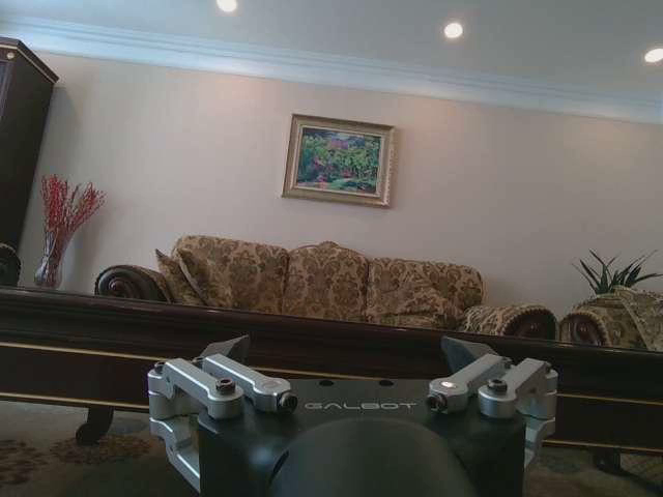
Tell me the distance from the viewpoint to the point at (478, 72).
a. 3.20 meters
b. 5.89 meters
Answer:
a. 3.20 meters
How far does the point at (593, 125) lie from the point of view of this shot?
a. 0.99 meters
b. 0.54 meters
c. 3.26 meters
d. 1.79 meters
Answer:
c. 3.26 meters
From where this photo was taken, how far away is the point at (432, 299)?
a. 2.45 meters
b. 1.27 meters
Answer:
a. 2.45 meters
